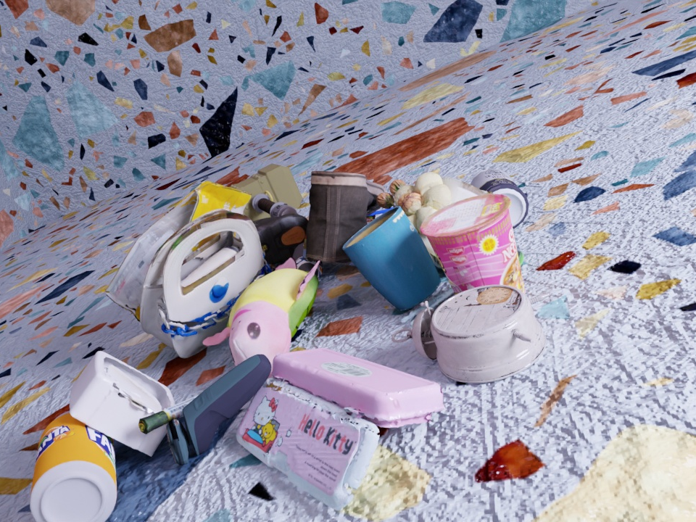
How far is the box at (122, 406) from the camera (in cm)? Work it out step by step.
Edge pixels: (74, 382), (166, 432)
Actual size across the view ≈ 11.8 cm
Size in pixels = √((166 − 74)² + (432 − 382)²) = 105 px
Focal length ≈ 670 px
Distance = focal length × actual size / size in pixels = 670 × 11.8 / 105 = 75.3 cm
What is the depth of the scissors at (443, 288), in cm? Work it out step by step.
Edge pixels: (420, 305), (523, 261)
Actual size across the view ≈ 13.1 cm
Size in pixels = √((523 − 420)² + (305 − 261)²) = 112 px
Distance = focal length × actual size / size in pixels = 670 × 13.1 / 112 = 78.4 cm
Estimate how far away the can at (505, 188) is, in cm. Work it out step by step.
Edge pixels: (479, 172), (524, 218)
Actual size across the view ≈ 9.0 cm
Size in pixels = √((524 − 479)² + (218 − 172)²) = 64 px
Distance = focal length × actual size / size in pixels = 670 × 9.0 / 64 = 94.2 cm
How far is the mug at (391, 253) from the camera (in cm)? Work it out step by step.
Edge pixels: (366, 224), (423, 301)
Actual size across the view ≈ 11.7 cm
Size in pixels = √((423 − 366)² + (301 − 224)²) = 96 px
Distance = focal length × actual size / size in pixels = 670 × 11.7 / 96 = 81.7 cm
